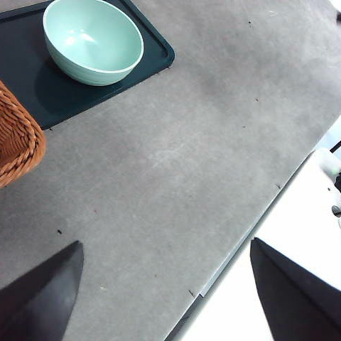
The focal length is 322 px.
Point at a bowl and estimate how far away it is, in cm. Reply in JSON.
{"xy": [92, 42], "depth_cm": 45.2}
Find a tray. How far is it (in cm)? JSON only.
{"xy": [14, 42], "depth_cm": 40.5}
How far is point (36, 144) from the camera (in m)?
0.298
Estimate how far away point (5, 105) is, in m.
0.303
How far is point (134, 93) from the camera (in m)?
0.453
